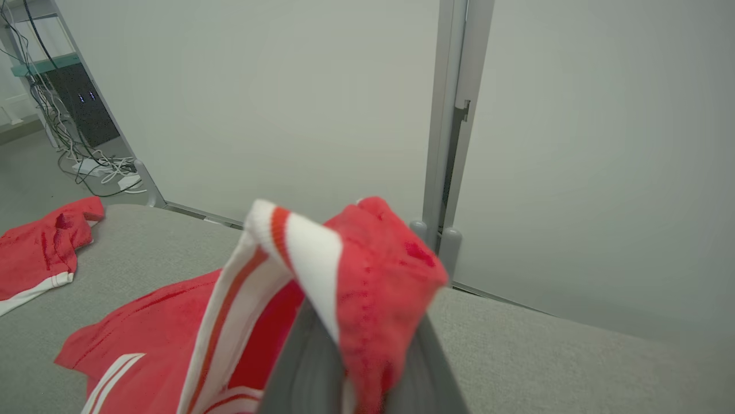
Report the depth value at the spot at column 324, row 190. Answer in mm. That's 667 millimetres.
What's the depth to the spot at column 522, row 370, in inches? 9.8 inches or so.
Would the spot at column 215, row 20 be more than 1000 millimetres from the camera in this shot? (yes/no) No.
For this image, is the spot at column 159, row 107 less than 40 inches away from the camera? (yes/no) Yes.
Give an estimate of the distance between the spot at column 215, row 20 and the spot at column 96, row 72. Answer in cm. Close to 53.2 centimetres.
